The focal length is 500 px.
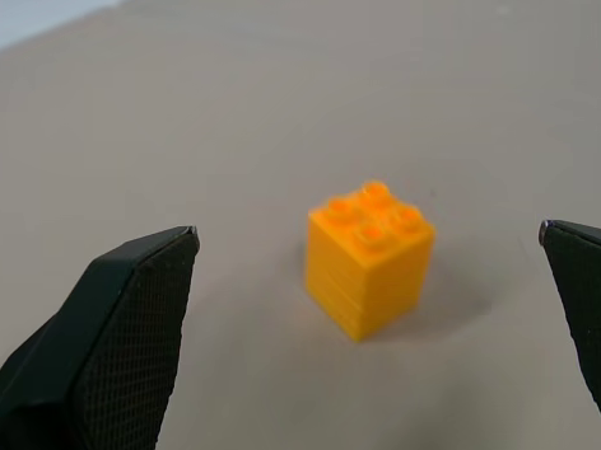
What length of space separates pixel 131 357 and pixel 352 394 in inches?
4.08

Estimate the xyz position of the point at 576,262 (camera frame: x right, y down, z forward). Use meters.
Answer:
(0.049, 0.007, 0.086)

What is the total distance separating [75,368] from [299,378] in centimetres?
11.3

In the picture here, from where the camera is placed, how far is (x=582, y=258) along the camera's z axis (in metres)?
0.08

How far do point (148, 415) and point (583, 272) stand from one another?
0.07 m

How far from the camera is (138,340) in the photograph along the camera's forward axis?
72 mm

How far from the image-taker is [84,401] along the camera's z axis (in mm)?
60

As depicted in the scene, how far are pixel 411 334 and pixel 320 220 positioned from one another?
53 mm

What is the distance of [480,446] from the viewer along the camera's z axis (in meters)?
0.14

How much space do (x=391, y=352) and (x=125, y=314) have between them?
12.3 centimetres

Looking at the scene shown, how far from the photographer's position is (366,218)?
6.80 inches

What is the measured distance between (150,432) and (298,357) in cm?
9.8

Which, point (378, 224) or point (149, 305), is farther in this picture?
point (378, 224)

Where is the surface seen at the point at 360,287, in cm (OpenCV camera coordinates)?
(2.0, 2.1, 16.6)

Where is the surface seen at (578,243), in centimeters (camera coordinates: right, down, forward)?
(4.9, 0.3, 8.6)

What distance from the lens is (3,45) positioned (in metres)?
0.39

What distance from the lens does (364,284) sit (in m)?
0.16

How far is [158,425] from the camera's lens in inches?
3.15

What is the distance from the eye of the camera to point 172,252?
8.9 centimetres
